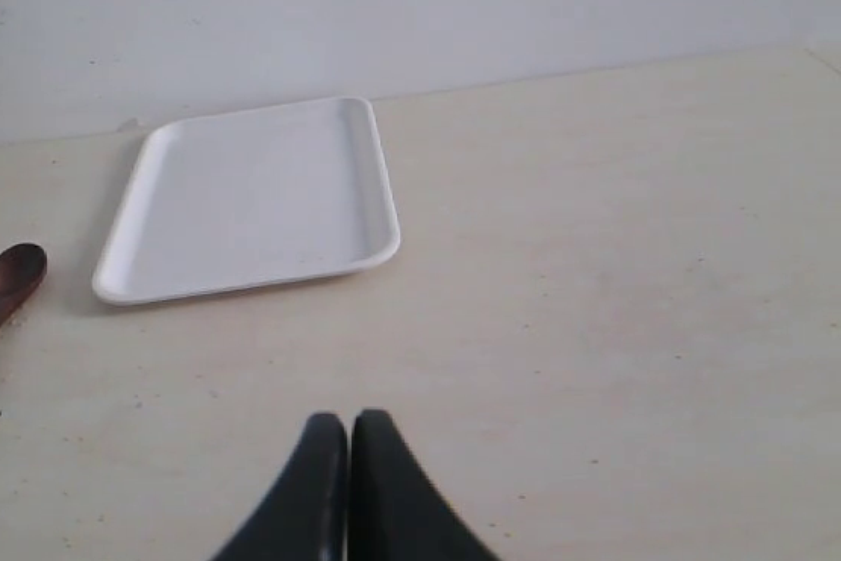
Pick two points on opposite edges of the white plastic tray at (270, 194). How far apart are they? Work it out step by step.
Real size ~ 19.4 cm
Edge pixels: (115, 219), (386, 178)
Apparent size = sqrt((386 - 115)**2 + (219 - 178)**2) = 274 px
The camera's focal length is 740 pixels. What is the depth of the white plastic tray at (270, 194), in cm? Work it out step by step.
Depth = focal length * real size / apparent size = 740 * 19.4 / 274 = 52.4 cm
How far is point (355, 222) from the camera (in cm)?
50.2
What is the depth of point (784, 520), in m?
0.291
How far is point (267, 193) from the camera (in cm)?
55.0
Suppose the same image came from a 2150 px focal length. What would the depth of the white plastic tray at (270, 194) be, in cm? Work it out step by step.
Depth = focal length * real size / apparent size = 2150 * 19.4 / 274 = 152.2 cm
